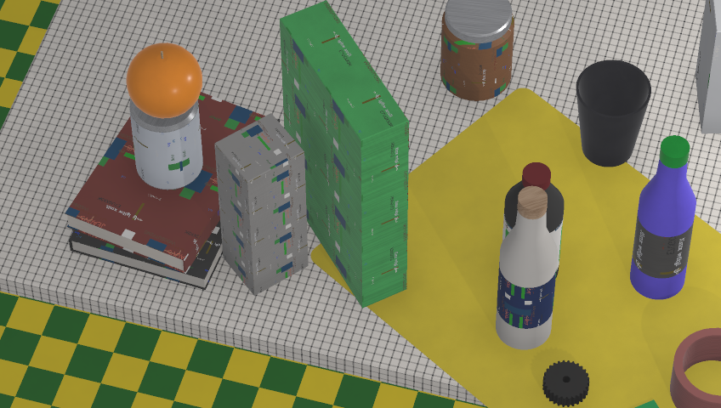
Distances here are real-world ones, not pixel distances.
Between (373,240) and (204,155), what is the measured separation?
0.262 metres

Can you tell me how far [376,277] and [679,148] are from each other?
36.3 cm

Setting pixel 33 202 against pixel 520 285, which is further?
pixel 33 202

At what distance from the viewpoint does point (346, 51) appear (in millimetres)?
2869

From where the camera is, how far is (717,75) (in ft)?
10.151

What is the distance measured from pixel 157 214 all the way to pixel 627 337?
0.527 metres

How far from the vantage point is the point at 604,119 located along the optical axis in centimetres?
306.5

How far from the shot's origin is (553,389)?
2.951 m

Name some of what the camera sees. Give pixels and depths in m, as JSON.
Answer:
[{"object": "bottle", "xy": [664, 224], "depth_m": 2.931}, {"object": "cup", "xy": [611, 110], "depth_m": 3.160}]

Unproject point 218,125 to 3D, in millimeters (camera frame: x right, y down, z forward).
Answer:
(-159, -88, 3130)

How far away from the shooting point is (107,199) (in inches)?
120.81

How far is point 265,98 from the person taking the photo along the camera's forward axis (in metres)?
3.213

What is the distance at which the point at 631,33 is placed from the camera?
3268mm

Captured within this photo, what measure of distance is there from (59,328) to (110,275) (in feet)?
3.156

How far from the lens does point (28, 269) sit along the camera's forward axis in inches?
120.84

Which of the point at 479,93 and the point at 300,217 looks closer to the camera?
the point at 300,217

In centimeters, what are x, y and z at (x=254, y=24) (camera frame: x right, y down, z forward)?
(-12.4, -21.1, 328.0)
